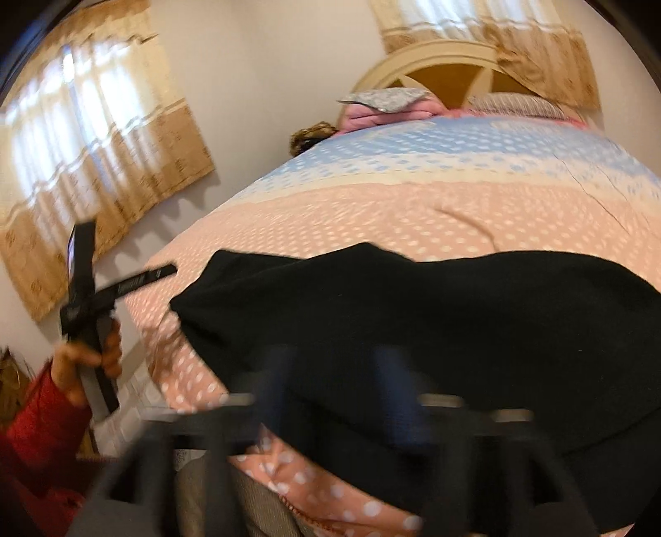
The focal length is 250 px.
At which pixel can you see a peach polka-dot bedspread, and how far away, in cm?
[372, 215], 32.9 cm

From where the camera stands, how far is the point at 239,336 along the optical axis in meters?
0.205

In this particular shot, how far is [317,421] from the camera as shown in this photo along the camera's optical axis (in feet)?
0.407

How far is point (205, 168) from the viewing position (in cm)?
135.1

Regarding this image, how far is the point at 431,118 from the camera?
1.068 metres

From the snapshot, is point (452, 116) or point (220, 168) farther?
point (220, 168)

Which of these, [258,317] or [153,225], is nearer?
[258,317]

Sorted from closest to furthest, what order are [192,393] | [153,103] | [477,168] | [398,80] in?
[192,393] → [477,168] → [153,103] → [398,80]

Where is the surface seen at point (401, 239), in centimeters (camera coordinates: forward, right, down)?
(24.7, 6.9, -4.5)

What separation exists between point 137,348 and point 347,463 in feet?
5.355

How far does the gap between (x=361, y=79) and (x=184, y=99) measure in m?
1.253

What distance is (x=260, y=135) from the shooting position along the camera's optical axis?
170.7cm

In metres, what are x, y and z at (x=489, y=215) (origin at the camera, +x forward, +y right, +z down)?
(0.219, 0.161, -0.071)

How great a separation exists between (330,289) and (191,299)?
17.9cm

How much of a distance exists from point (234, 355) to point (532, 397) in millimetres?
209

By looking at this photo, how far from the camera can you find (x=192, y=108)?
1194 millimetres

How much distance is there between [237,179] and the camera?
1.621 metres

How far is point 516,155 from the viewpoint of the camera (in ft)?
1.250
